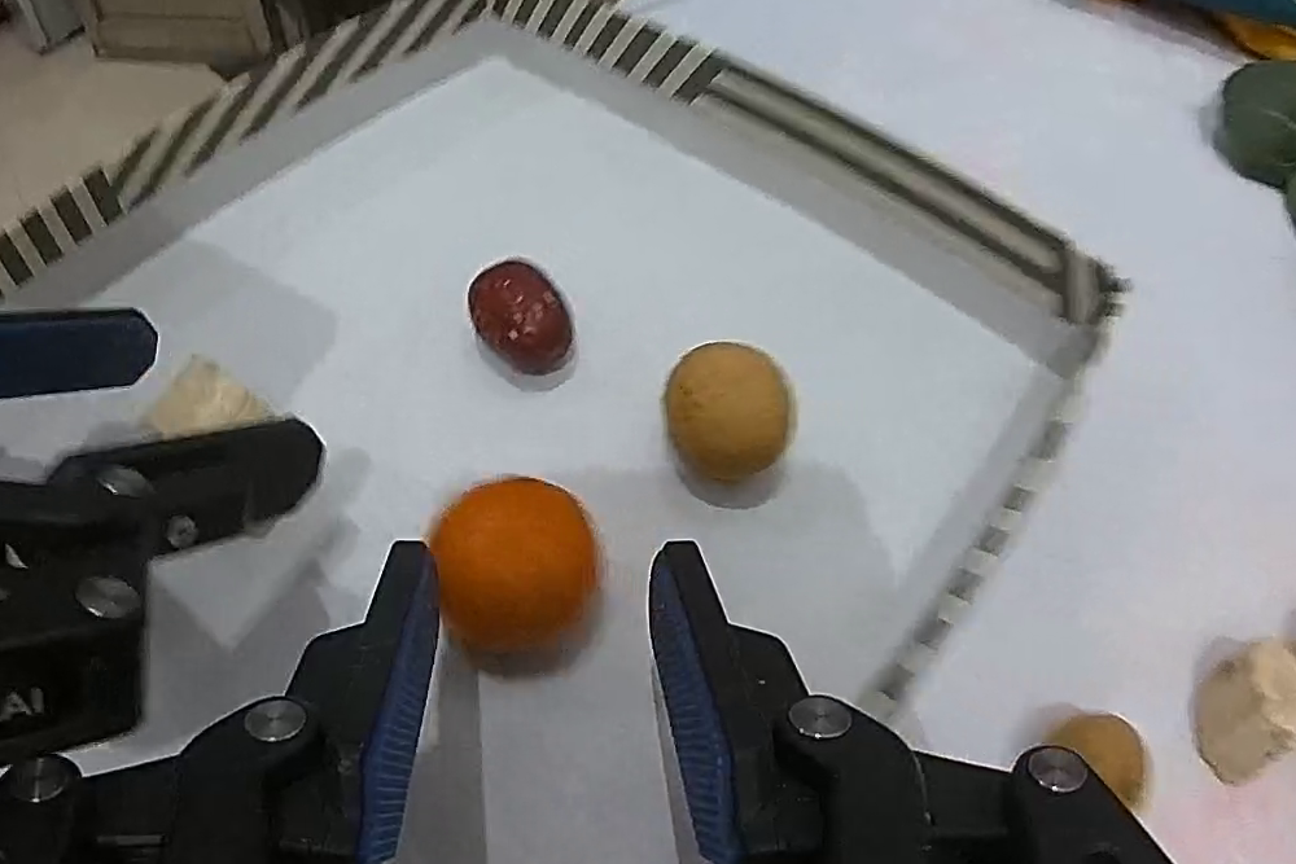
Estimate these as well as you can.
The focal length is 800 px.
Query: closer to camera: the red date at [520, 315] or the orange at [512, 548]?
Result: the orange
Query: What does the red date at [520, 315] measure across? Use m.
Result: ~0.019 m
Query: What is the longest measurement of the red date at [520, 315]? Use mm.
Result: ~27 mm
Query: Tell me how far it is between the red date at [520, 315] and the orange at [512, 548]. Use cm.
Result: ~6.1 cm
